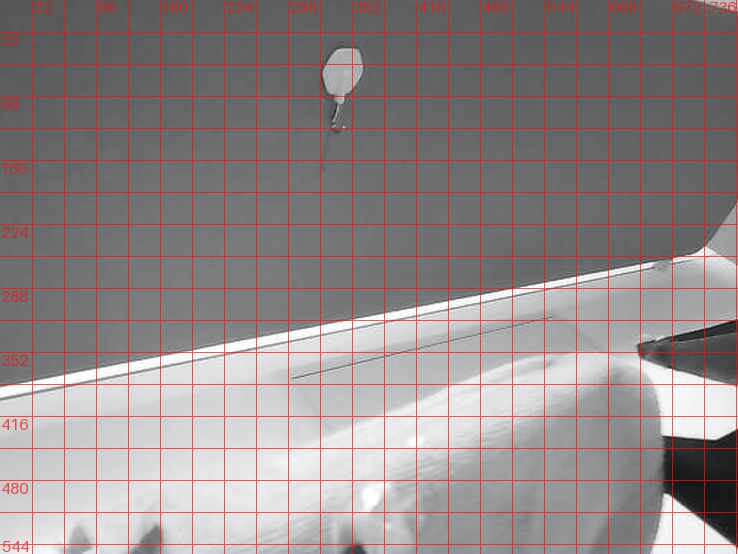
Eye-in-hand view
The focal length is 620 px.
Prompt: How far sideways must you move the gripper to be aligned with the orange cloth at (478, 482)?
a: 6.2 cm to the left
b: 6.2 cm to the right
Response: b

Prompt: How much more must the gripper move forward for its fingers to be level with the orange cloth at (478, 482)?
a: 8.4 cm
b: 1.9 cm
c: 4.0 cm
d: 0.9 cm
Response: a

